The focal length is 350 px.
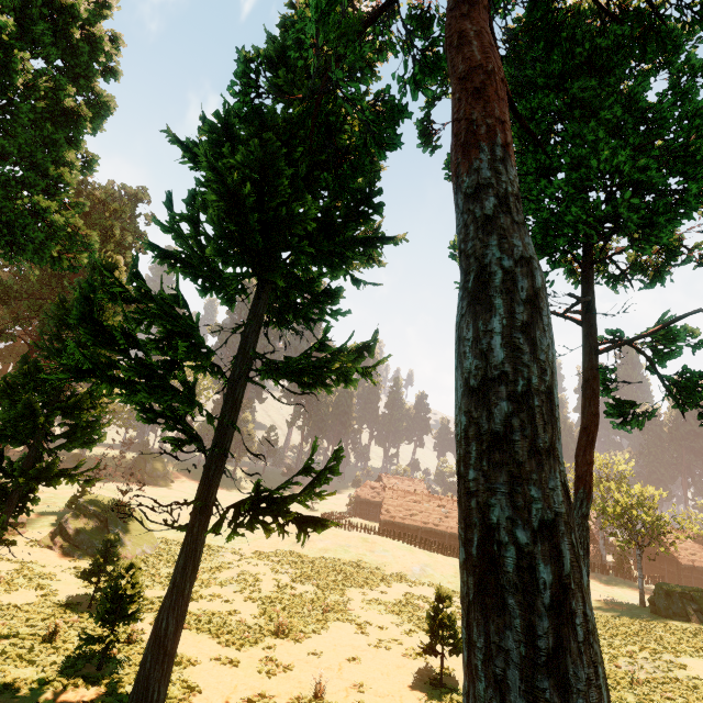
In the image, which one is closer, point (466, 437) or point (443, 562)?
point (466, 437)

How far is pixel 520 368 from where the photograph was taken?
3090 millimetres

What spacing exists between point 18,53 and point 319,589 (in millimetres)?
30690

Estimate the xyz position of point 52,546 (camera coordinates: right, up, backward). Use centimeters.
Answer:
(-2167, -1412, -2545)

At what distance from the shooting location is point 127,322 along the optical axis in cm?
966

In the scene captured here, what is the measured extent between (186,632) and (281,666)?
546cm

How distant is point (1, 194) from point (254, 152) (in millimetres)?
7947

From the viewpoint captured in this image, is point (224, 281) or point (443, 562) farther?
point (443, 562)

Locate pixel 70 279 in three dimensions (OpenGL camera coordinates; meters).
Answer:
(-25.06, 6.43, -31.39)

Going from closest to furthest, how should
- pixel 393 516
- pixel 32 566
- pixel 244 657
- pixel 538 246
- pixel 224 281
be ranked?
1. pixel 538 246
2. pixel 224 281
3. pixel 244 657
4. pixel 32 566
5. pixel 393 516

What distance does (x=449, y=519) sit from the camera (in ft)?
177

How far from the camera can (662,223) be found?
34.4 ft

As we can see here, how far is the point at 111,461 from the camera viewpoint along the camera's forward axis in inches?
2506

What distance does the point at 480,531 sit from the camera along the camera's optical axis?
2793 millimetres

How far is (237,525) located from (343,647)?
1297 cm

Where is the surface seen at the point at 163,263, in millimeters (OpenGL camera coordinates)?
(-7511, 3526, -14016)

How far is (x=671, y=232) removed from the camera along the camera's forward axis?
10727 mm

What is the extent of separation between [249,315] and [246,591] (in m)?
20.0

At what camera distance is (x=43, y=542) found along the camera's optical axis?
84.8ft

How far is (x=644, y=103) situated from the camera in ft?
39.4

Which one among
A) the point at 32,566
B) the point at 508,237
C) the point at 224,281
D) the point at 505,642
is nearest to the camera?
the point at 505,642

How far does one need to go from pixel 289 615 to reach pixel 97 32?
27563 mm

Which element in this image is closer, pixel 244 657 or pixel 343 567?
pixel 244 657
